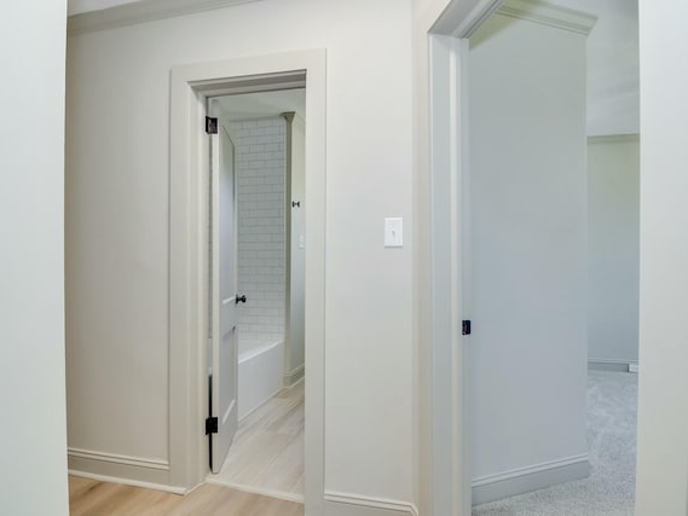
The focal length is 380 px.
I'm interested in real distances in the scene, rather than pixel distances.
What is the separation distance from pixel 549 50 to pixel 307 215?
1.62 m

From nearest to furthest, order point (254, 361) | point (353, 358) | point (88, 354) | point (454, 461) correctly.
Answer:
point (454, 461) → point (353, 358) → point (88, 354) → point (254, 361)

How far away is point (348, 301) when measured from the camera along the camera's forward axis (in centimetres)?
184

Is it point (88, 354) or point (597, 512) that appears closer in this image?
point (597, 512)

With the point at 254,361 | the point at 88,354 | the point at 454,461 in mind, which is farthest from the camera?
the point at 254,361

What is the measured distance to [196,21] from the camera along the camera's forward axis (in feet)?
6.70

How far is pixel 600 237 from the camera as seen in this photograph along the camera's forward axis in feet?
14.4

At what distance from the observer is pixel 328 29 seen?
1.87 meters

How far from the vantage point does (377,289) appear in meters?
1.81

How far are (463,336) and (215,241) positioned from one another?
1.41m

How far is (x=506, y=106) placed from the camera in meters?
2.02

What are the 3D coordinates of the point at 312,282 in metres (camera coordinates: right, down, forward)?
(-0.15, 0.12, 1.86)

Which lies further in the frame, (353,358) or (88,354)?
(88,354)

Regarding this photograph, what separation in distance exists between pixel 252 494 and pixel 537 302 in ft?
5.99

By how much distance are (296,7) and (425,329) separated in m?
1.67

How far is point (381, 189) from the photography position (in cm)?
181

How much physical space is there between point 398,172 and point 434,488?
1.33m

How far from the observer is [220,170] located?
227cm

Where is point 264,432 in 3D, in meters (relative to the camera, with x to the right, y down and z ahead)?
(-0.57, 1.25, 2.77)

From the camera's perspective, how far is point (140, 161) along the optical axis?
2115mm

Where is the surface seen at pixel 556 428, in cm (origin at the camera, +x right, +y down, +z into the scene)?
(116, 93, 210)

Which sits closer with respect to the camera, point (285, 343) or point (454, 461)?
point (454, 461)

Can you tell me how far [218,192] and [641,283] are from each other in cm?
202
